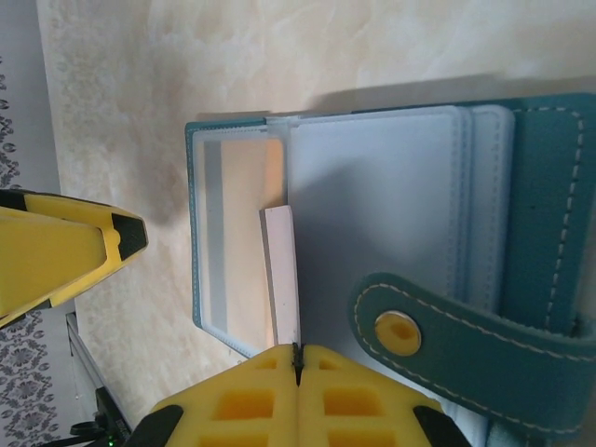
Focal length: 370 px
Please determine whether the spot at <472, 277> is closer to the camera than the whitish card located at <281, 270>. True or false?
True.
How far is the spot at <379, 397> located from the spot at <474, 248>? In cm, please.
3.7
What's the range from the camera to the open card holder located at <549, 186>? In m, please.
0.069
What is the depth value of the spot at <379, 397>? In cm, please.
6.7
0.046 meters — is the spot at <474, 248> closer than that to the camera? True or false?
False.
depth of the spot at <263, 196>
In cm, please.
13.5
